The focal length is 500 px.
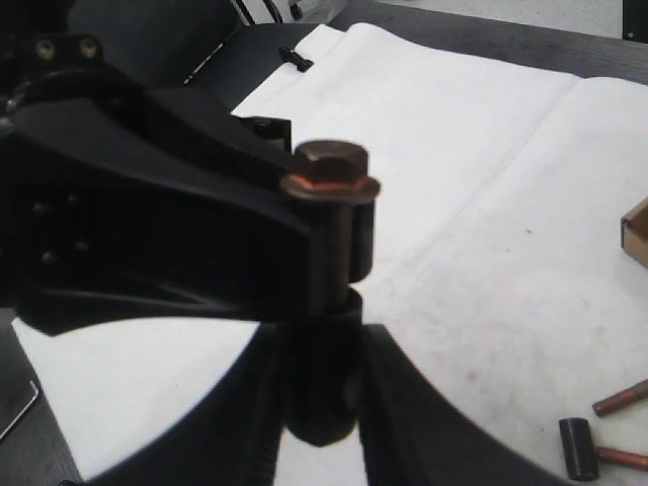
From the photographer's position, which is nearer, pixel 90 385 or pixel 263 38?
pixel 90 385

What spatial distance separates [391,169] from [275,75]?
0.29 m

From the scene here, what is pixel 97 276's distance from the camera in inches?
4.66

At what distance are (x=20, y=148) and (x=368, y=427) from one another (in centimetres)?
9.1

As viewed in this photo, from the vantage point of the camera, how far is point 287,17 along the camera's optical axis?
235.6cm

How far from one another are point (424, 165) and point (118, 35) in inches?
45.37

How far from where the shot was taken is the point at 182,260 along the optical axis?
10.3cm

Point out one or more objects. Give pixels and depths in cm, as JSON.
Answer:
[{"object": "black cylindrical sleeve", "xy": [321, 405], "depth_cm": 10.8}]

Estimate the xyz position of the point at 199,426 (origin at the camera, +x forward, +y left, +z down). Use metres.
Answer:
(0.074, 0.019, 0.030)

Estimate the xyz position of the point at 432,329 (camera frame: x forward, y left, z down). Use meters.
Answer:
(0.404, -0.086, 0.087)

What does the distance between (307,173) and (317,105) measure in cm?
56.7

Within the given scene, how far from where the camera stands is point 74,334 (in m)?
0.58

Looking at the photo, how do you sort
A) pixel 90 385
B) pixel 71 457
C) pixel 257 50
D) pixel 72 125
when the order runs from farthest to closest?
pixel 257 50 > pixel 90 385 > pixel 71 457 > pixel 72 125

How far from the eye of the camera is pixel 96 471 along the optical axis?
0.46 metres

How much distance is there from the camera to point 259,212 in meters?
0.09

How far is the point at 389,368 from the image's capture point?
0.09 meters

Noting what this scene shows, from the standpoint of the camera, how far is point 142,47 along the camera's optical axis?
139.4cm

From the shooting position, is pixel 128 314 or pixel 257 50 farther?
pixel 257 50
